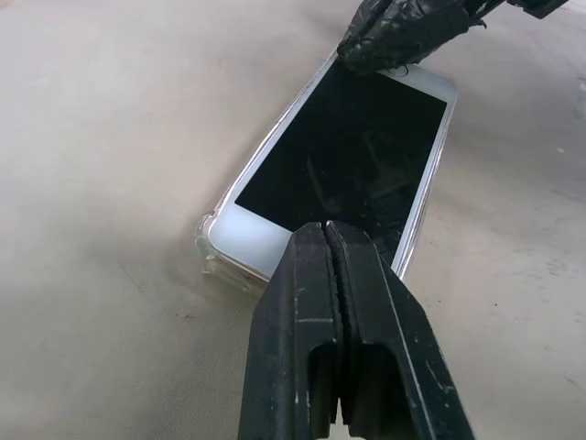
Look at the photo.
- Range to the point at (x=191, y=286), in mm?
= 100
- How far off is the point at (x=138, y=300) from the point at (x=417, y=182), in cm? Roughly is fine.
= 10
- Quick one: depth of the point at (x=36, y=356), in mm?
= 85
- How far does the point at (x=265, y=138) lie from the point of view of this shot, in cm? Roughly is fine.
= 13
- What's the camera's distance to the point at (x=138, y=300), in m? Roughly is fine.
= 0.10
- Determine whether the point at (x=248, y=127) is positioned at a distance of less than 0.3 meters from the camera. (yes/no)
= Yes
